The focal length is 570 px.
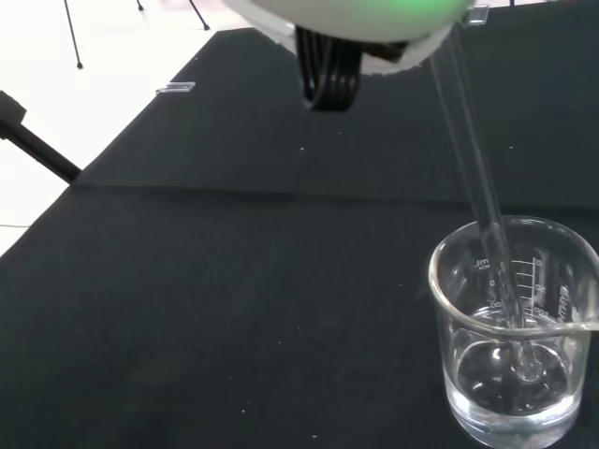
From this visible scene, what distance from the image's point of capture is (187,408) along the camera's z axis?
13.49 inches

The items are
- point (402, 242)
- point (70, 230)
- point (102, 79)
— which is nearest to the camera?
point (402, 242)

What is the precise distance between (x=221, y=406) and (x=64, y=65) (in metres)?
3.13

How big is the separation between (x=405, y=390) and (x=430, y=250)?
0.11 metres

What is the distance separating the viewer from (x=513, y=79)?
530 millimetres

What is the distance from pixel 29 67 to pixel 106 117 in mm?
1011

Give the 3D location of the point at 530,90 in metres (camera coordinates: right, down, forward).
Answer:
(0.202, -0.120, 0.511)

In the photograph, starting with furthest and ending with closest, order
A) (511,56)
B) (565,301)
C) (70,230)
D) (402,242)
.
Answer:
(511,56) → (70,230) → (402,242) → (565,301)

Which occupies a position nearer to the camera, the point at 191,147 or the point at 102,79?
the point at 191,147

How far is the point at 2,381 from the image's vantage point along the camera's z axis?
0.39m

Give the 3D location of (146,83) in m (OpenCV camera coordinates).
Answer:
(-0.719, -0.656, 2.654)

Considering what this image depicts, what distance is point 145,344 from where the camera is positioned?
388 millimetres

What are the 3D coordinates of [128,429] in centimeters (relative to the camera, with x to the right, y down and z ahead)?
(-10.3, 12.1, 34.1)

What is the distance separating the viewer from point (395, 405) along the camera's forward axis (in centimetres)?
31.3

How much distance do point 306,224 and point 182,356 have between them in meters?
0.14

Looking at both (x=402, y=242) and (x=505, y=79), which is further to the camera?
(x=505, y=79)

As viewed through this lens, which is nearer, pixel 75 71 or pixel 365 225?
pixel 365 225

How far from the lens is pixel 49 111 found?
2.68 meters

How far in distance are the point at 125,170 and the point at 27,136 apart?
0.11 m

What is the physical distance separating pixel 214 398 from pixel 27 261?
24.4cm

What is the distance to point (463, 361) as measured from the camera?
25.2 centimetres

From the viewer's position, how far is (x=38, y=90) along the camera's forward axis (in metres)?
2.89

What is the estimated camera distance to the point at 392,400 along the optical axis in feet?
1.03
